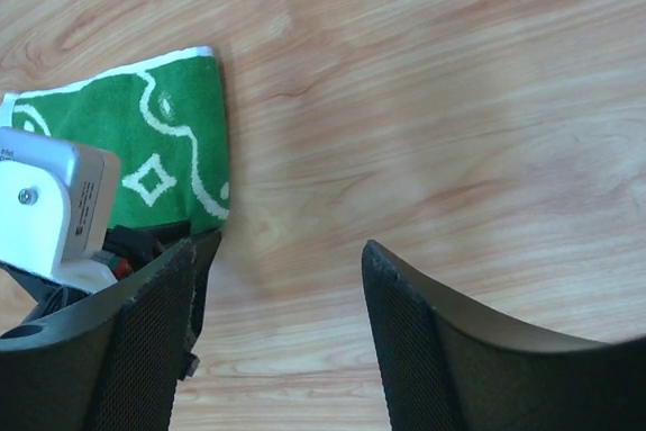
Along the tool axis, the green towel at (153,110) sits beyond the tool tip by 16 centimeters.
The horizontal offset in the image from the tool tip to the green towel is 9 centimeters left.
